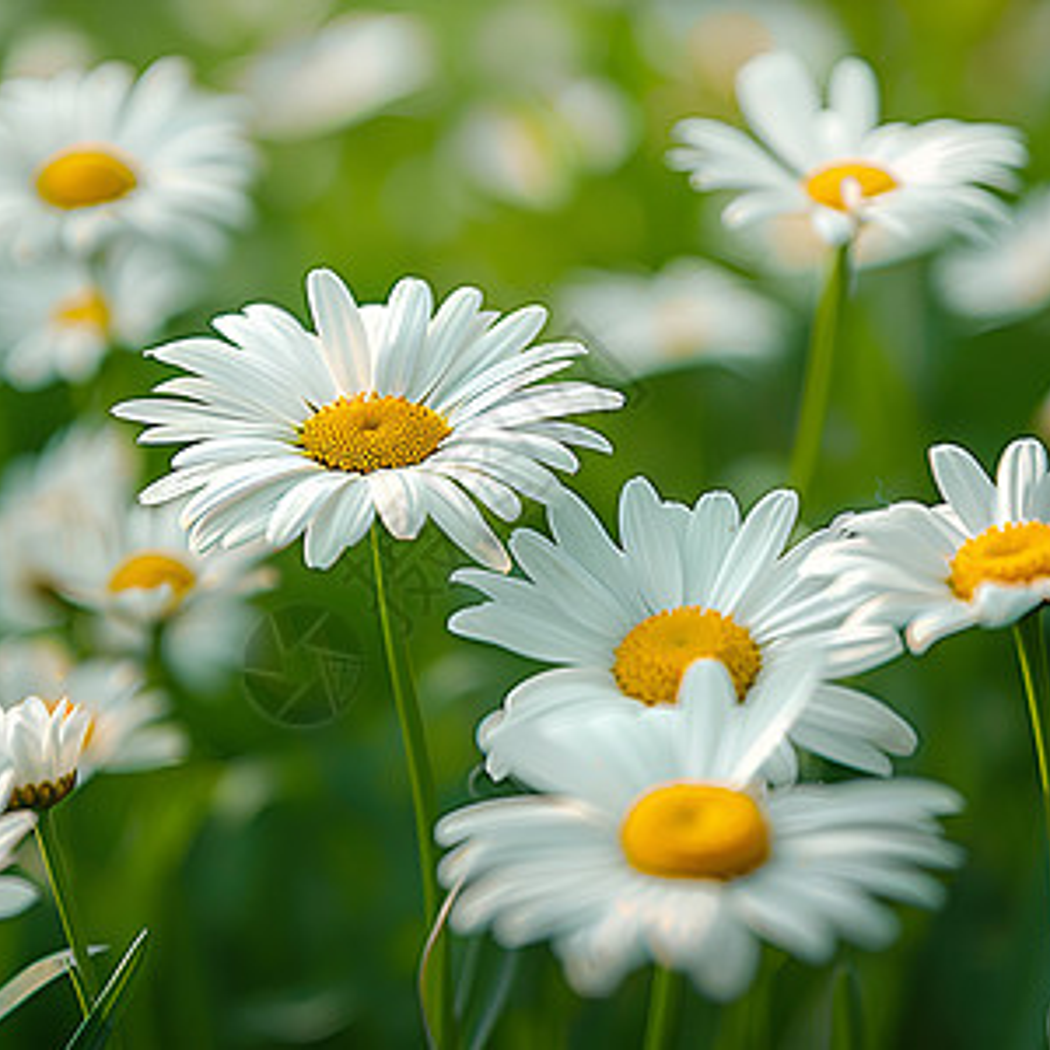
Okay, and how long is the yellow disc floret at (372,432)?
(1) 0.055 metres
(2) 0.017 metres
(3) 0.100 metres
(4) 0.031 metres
(2)
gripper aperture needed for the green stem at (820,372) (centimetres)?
0.3 centimetres
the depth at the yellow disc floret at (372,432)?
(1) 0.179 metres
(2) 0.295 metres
(2)
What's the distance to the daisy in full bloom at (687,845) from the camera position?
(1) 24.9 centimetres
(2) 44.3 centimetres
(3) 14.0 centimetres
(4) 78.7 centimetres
(1)
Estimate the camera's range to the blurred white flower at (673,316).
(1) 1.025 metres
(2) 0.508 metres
(2)
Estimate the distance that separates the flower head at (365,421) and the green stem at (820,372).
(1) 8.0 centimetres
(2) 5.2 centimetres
(1)
